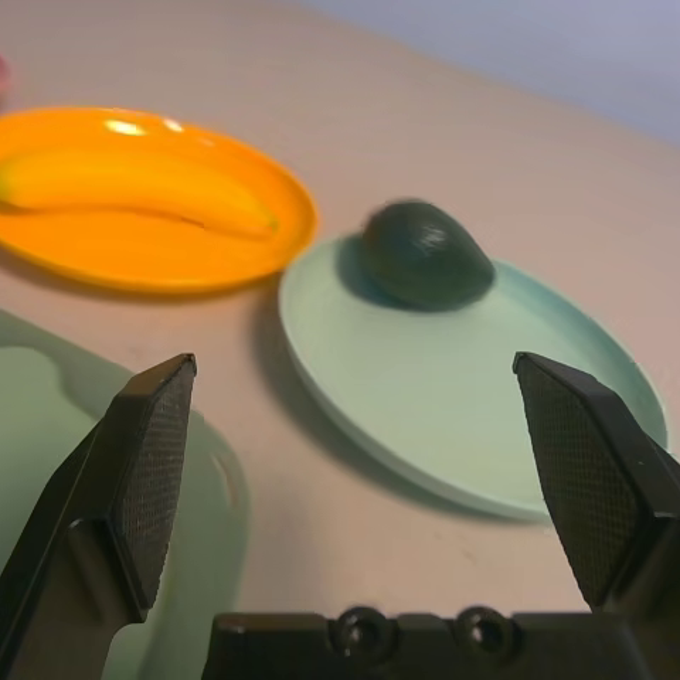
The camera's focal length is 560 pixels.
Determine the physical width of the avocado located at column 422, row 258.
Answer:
7.3 cm.
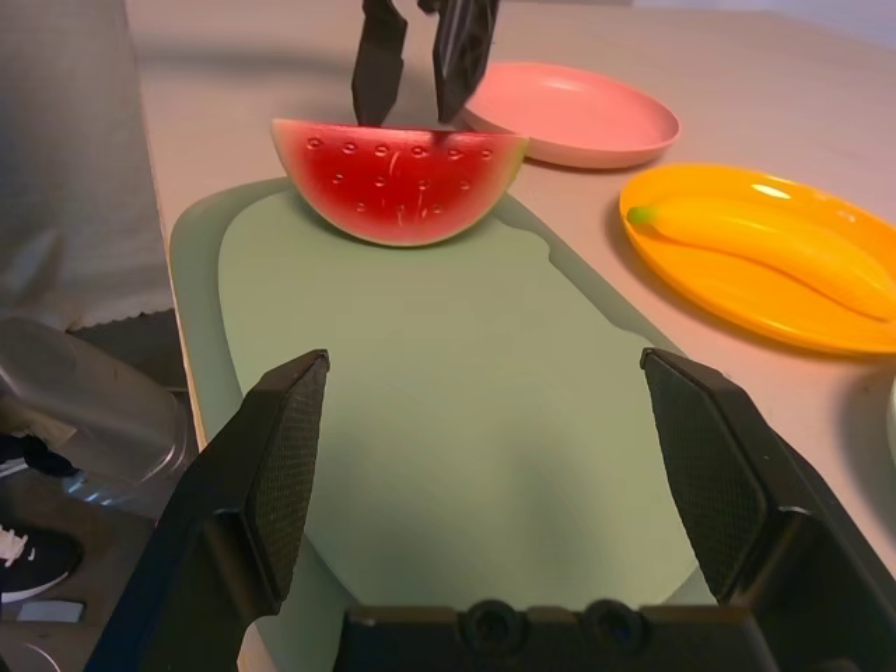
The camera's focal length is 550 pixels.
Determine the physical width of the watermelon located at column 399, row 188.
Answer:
6.2 cm.
